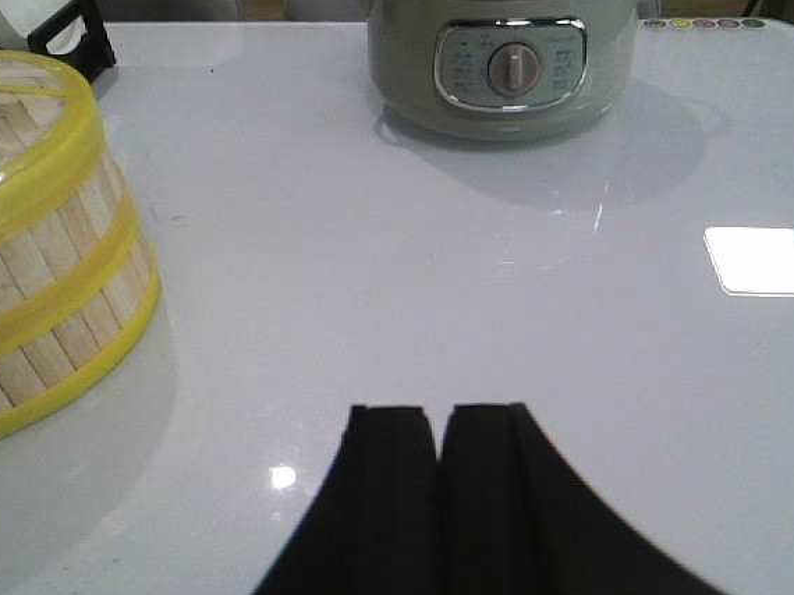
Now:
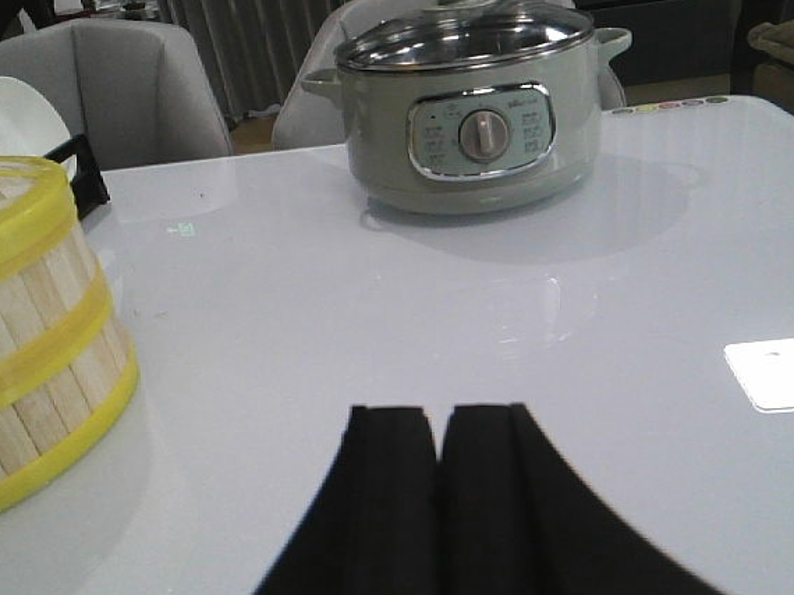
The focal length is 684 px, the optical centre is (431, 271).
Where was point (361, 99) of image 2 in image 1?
[390, 8]
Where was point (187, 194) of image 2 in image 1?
[197, 67]
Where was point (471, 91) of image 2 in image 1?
[506, 21]
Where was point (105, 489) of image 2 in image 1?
[136, 406]
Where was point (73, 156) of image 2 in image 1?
[79, 17]
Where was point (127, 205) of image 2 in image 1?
[135, 73]
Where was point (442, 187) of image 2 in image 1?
[464, 114]
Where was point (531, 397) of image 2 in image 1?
[529, 360]
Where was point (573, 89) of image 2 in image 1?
[611, 25]
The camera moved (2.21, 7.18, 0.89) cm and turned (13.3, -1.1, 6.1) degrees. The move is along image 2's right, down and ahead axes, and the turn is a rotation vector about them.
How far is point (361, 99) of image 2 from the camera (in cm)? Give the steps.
In image 1: (390, 8)
Lens distortion: small
Without the rotation = (390, 8) rotated by (-13.3, 1.1, -6.1) degrees = (387, 183)
Shift in y = 183 - 99 = 84 px
Pixels from centre = 183 - 271 = -88 px
Depth = (focal length * move down - pixels from centre * move ahead) / shift = (684 * 7.18 - (-88) * 0.89) / 84 = (4911.12 - (-78.32)) / 84 = 4989.44 / 84 = 59.4 cm
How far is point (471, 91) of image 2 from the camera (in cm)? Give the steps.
In image 1: (506, 21)
Lens distortion: small
Without the rotation = (506, 21) rotated by (-13.3, 1.1, -6.1) degrees = (497, 182)
Shift in y = 182 - 91 = 91 px
Pixels from centre = 182 - 271 = -89 px
Depth = (focal length * move down - pixels from centre * move ahead) / shift = (684 * 7.18 - (-89) * 0.89) / 91 = (4911.12 - (-79.21)) / 91 = 4990.33 / 91 = 54.8 cm
